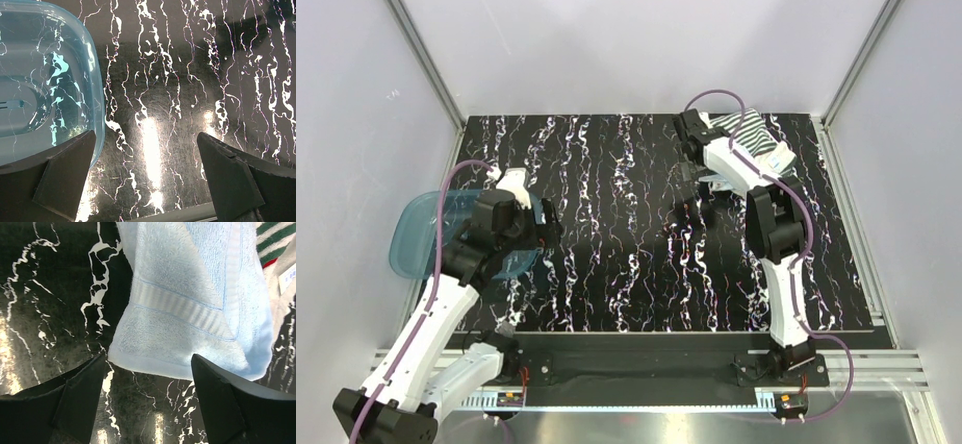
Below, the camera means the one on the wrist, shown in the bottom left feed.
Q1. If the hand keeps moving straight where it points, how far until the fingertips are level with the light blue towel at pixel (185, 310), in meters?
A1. 0.024 meters along the approach axis.

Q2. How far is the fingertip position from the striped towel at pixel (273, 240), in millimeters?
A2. About 179 millimeters.

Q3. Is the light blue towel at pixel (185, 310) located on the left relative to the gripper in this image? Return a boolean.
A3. False

